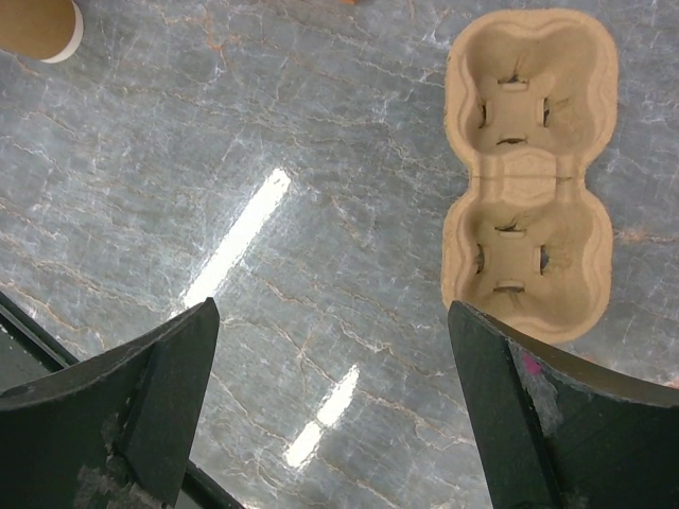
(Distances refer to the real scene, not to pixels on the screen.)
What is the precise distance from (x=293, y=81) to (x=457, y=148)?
15.1 centimetres

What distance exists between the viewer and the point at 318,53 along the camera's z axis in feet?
1.097

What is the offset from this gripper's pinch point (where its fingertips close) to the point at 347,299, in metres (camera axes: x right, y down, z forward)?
(0.010, 0.015, 0.186)

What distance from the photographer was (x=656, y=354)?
0.304 meters

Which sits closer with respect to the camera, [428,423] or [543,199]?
[543,199]

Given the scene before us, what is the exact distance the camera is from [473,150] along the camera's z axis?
26.9 centimetres

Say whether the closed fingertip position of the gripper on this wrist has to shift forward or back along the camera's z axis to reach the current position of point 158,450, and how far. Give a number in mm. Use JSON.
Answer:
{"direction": "back", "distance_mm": 48}

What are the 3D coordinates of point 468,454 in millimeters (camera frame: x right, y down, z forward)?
(103, 157, 325)

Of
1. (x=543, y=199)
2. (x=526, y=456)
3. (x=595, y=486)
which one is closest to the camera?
(x=595, y=486)

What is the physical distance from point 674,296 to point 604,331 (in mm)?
55

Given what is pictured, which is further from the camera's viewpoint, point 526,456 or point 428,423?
point 428,423

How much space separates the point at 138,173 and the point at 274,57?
0.153 metres

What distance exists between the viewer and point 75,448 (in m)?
0.070

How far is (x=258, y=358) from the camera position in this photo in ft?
1.139

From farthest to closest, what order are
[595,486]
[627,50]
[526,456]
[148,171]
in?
1. [148,171]
2. [627,50]
3. [526,456]
4. [595,486]

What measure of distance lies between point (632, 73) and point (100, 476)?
38.7 cm

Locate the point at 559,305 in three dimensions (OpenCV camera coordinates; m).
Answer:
(0.153, 0.035, 0.284)

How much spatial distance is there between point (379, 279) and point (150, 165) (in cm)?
22.0

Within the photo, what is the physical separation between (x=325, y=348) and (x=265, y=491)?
0.135 metres

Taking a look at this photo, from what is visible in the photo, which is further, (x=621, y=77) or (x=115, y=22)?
(x=115, y=22)

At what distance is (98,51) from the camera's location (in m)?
0.362

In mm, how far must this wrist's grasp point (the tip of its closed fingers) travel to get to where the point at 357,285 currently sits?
186

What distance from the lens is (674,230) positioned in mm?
300

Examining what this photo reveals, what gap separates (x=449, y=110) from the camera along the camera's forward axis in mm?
270

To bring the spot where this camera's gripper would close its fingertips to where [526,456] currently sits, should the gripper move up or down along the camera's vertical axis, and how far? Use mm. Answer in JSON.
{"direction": "down", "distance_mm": 24}

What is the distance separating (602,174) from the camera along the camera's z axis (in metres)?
0.306

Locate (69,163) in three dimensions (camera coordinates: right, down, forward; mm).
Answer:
(-240, -82, 368)
